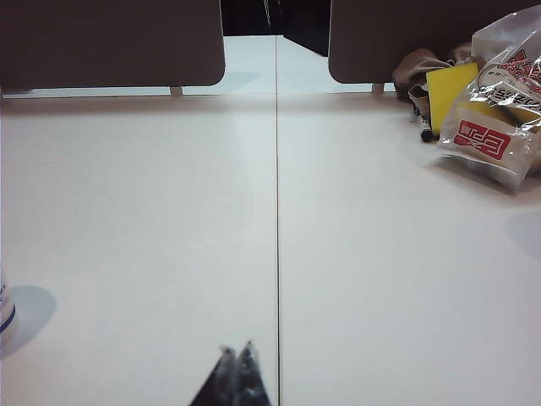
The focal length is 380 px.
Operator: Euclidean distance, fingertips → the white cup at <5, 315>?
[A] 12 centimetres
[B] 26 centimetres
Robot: [B] 26 centimetres
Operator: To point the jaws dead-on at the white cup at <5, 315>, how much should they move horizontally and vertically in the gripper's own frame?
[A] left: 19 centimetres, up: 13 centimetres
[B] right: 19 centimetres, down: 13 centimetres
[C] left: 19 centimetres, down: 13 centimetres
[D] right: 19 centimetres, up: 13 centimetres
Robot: [C] left: 19 centimetres, down: 13 centimetres
